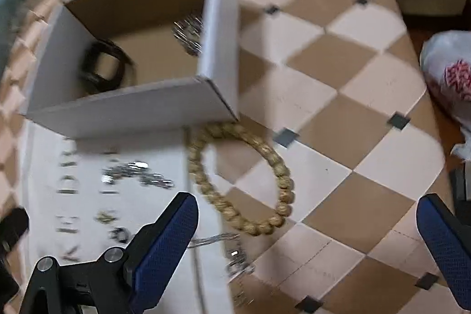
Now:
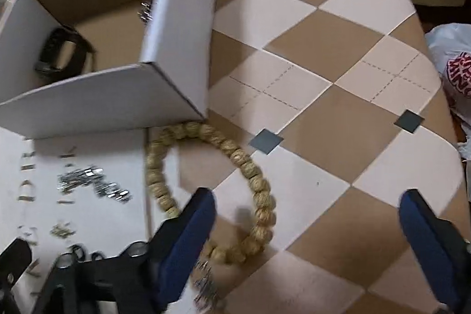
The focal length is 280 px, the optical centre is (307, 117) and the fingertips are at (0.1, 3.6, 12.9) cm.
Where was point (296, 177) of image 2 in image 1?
[309, 164]
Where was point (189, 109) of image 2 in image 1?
[226, 113]
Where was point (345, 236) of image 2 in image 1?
[349, 211]
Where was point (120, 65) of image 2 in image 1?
[169, 77]
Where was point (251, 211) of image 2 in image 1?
[274, 191]
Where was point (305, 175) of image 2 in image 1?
[317, 163]
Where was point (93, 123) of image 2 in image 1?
[140, 124]
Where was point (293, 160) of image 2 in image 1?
[307, 151]
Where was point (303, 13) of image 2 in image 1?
[313, 33]
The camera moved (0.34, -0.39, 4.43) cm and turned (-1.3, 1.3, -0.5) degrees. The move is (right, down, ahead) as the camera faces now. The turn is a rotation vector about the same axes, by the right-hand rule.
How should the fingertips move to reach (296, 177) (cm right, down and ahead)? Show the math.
Same point in image 1: (309, 164)
Lens distortion: small
Corrected for the turn = (309, 164) rotated by (1.3, -1.3, 0.5) degrees = (302, 157)
Shift in y = 157 - 177 = -20 px
Pixels from centre = 157 - 117 = 40 px
Depth = (focal length · move down - pixels from centre · move ahead) / shift = (280 · (-0.39) - 40 · 4.43) / (-20) = (-109.2 - 177.2) / (-20) = -286.4 / (-20) = 14.3 cm
Right of the camera = (x - centre x) · depth / focal length = (296 - 307) · 14.3 / 280 = -0.6 cm
Down from the camera = (y - centre y) · depth / focal length = (177 - 117) · 14.3 / 280 = 3.1 cm
From the fingertips = (right, down, depth) - fingertips = (-0.6, 3.1, 14.3) - (0.1, 3.6, 12.9) = (-0.7, -0.5, 1.4) cm
Between the fingers? maybe
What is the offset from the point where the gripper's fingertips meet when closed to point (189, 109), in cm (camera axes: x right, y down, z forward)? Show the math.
Same point in image 1: (226, 113)
Lens distortion: too large to triangulate
Estimated depth ≈ 13.7 cm
Right of the camera ≈ -6.2 cm
Down from the camera ≈ -0.4 cm
From the fingertips = (right, down, depth) - fingertips = (-6.2, -0.4, 13.7) - (0.1, 3.6, 12.9) = (-6.3, -4.0, 0.8) cm
Between the fingers? no
